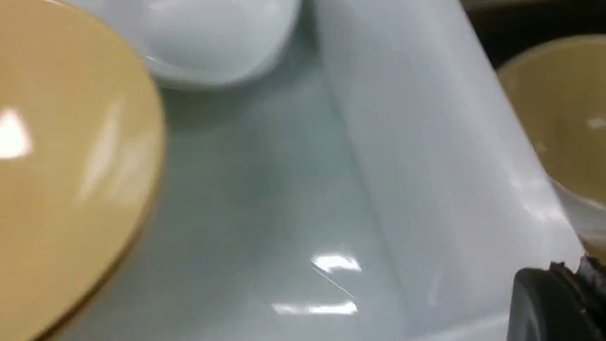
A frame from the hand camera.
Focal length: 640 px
Operator: If I drew a straight line from the spot at (178,212) to the spot at (234,81), how long would it be? (in cm)
Robot: 8.9 cm
Operator: If I drew a straight line from the spot at (461,208) to the spot at (524,135), how long would it be? (in cm)
Robot: 4.6 cm
Operator: If I drew a straight line from the spot at (477,123) to the spot at (474,164), how long would it be? (in cm)
Robot: 1.9 cm
